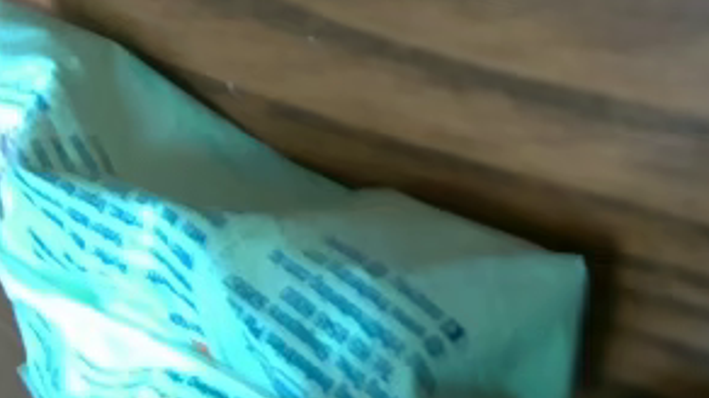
Q1. Tell me the distance from the viewpoint to the point at column 379, row 3. Tell me briefly.
A1. 9.2 cm.

Q2. What is the distance between the camera and the point at column 292, row 158? Tell me briefly.
A2. I'd say 11.1 cm.

Q3. Which would the camera see as farther away: the point at column 304, row 64 or the point at column 627, row 120? Tell me briefly.
A3. I think the point at column 304, row 64.

Q4. Compare the depth of the point at column 668, row 1 and the point at column 280, row 71. Which is farther? Tell me briefly.
A4. I think the point at column 280, row 71.

Q5. If I'm looking through this camera, how far away is the point at column 489, row 338? Tell me briefly.
A5. It's roughly 7.8 cm from the lens.

Q6. What's the distance between the point at column 627, row 120 and the point at column 280, row 71? Tell me briefly.
A6. Around 4.9 cm, point to point.

